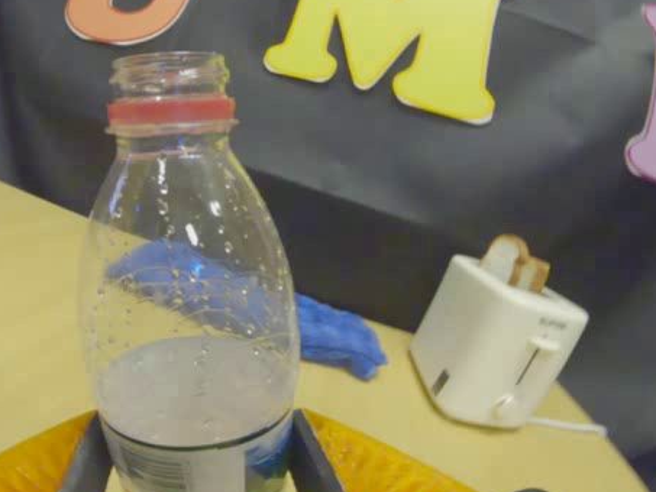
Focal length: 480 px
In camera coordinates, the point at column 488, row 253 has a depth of 57.4 centimetres.
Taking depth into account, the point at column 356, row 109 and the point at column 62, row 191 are 54.0 centimetres apart.
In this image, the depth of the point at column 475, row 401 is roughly 44.4 centimetres.
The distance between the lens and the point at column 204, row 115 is 9.9 centimetres.
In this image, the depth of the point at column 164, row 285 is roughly 9.6 centimetres.
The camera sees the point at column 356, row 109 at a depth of 64.8 centimetres.
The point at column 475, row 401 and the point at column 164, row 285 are 43.5 centimetres apart.
